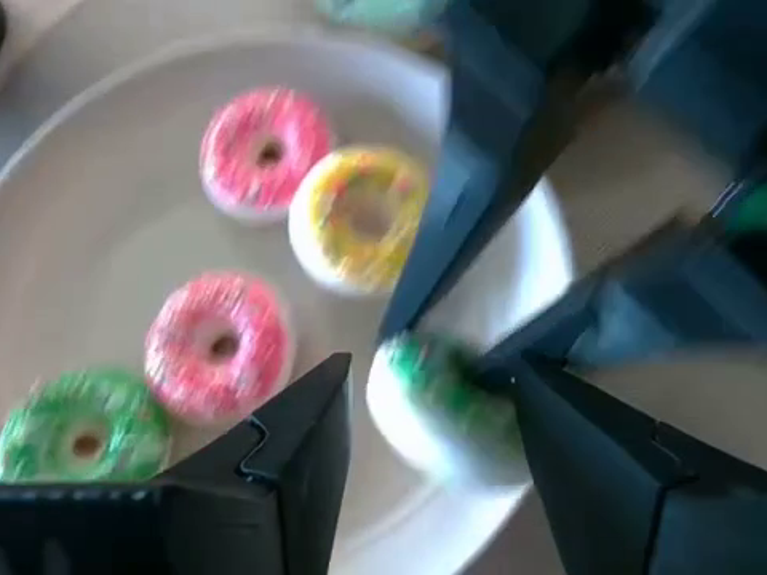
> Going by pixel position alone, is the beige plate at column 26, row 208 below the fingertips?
No
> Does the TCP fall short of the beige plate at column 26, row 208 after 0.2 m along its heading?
No
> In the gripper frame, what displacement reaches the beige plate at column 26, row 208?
Left: 0.145 m, up: 0.020 m, forward: 0.088 m
